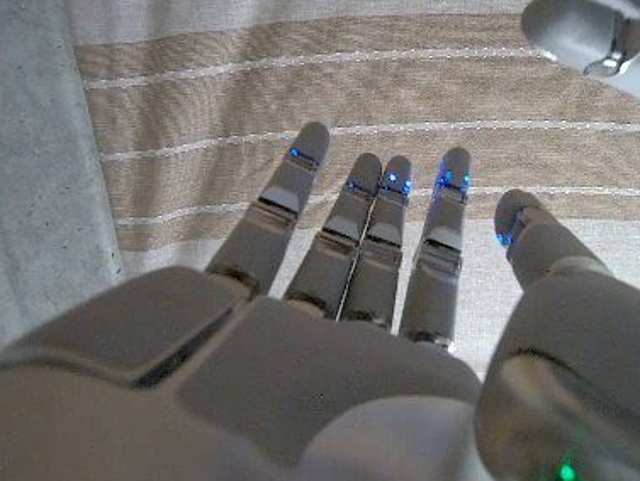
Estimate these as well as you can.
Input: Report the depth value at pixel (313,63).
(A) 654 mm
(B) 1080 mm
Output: A
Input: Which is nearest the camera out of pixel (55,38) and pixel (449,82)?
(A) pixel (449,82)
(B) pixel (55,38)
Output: A
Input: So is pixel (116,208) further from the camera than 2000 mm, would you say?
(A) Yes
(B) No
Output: B
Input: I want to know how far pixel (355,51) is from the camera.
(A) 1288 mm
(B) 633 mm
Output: B
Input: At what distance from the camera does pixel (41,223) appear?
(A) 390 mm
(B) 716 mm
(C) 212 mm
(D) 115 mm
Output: B
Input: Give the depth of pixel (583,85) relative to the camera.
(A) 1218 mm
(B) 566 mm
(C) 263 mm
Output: B
